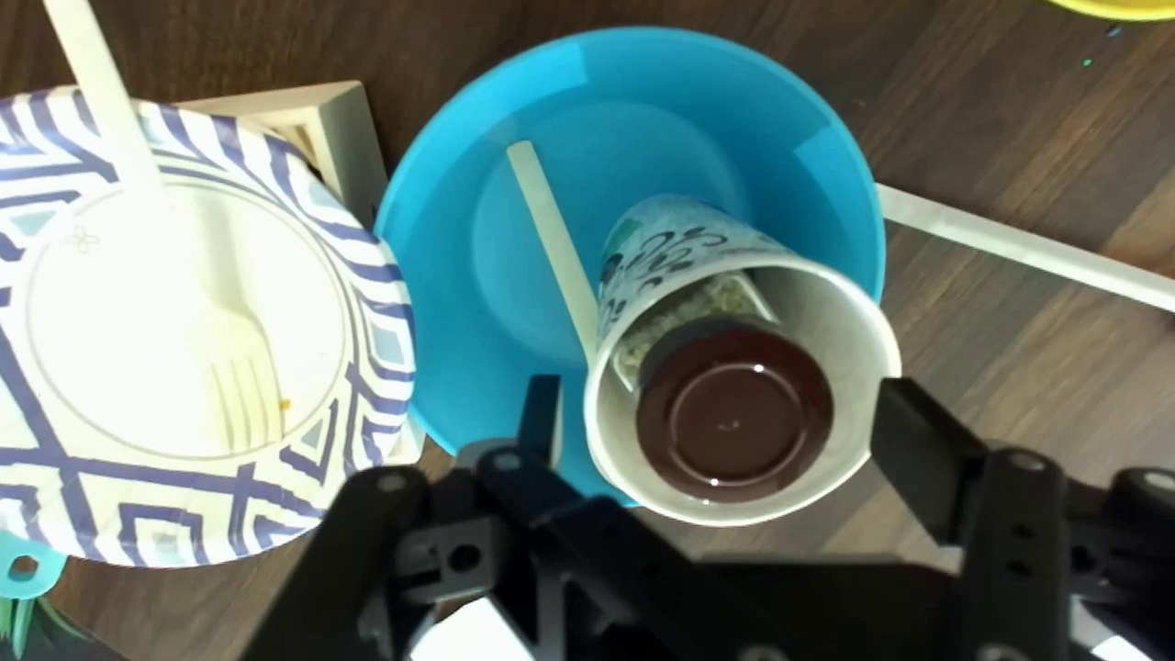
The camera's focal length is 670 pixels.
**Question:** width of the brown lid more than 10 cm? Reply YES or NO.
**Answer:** NO

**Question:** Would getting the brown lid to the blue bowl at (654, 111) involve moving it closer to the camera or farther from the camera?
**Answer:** farther

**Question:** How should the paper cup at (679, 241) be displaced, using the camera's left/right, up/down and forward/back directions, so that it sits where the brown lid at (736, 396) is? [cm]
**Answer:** right 0.5 cm, down 4.1 cm, back 5.5 cm

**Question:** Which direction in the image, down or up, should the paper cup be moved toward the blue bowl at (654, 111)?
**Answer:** up

